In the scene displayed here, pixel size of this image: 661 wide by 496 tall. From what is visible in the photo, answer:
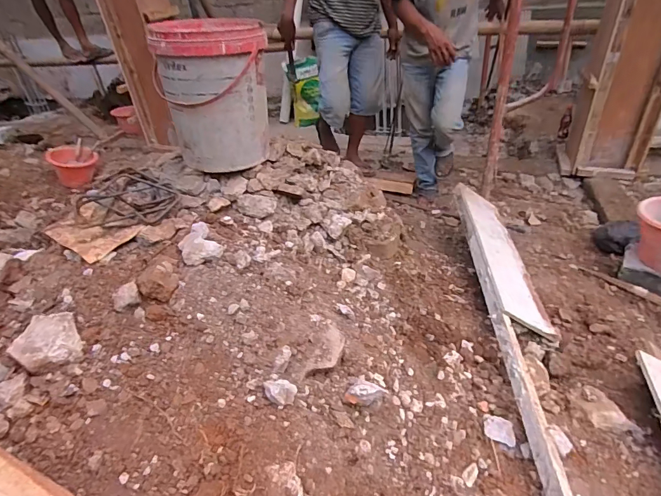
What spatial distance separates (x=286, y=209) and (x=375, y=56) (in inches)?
47.53

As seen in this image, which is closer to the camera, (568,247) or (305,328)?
(305,328)

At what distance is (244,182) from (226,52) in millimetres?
357

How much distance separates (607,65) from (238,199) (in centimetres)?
205.3

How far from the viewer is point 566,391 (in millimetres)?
1023

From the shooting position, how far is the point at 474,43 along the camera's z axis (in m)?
1.691

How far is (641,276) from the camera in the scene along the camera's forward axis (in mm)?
1474

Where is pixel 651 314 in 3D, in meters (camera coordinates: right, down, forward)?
(1.129, 0.235, 1.398)

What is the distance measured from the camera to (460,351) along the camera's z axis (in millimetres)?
1113

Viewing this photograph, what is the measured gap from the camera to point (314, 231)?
121.2 cm

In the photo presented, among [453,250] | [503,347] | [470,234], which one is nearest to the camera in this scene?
[503,347]

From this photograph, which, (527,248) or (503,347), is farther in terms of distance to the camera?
(527,248)

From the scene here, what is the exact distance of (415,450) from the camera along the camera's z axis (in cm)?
86.3

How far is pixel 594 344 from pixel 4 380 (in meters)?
1.416

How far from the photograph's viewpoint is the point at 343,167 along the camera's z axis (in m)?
1.452

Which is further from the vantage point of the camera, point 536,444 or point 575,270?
point 575,270

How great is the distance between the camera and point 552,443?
850 mm

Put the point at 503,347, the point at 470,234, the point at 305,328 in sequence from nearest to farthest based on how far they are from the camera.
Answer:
the point at 305,328, the point at 503,347, the point at 470,234

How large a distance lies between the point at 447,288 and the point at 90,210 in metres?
1.100

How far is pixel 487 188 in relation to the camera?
6.181 ft

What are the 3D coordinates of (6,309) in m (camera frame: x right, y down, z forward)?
(-0.650, 0.123, 0.795)

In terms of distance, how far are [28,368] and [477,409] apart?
941 millimetres

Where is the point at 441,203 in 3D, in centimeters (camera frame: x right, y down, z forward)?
(61.6, -24.4, 220.4)
